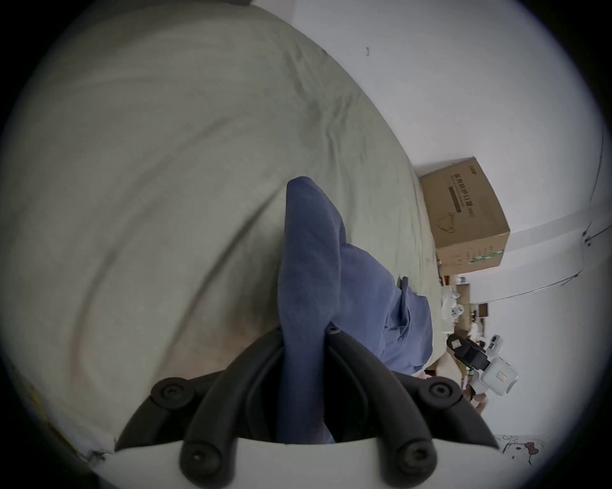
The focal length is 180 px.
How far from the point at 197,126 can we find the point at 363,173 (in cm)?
28.1

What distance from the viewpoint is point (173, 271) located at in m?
0.09

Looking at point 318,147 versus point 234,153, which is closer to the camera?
point 234,153

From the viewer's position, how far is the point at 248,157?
0.14m

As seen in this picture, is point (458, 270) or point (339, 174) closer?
point (339, 174)

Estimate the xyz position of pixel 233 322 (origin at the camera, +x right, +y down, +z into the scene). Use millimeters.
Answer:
(-49, 52, 108)

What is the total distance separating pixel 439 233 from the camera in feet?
2.86

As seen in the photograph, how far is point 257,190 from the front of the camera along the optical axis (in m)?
0.14

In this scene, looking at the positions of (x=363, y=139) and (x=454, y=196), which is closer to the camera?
(x=363, y=139)

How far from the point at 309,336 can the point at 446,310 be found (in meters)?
1.11

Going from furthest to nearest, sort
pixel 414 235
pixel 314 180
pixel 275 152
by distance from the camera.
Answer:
pixel 414 235 → pixel 314 180 → pixel 275 152

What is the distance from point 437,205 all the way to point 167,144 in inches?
50.20

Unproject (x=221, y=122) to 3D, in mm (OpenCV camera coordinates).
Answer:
(-76, -111, 127)

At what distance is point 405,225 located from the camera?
44.1 cm

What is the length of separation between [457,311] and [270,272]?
1196 millimetres

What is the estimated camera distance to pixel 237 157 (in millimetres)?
134

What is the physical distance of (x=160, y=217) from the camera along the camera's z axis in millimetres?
88

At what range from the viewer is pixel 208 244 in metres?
0.11

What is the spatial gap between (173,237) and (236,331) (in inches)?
2.90

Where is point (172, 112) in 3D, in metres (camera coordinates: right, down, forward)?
(-0.109, -0.109, 0.095)

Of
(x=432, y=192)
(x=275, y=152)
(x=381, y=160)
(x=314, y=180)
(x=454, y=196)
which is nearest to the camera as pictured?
(x=275, y=152)

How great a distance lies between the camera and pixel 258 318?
0.400 feet

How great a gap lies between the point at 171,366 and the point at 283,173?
180 mm
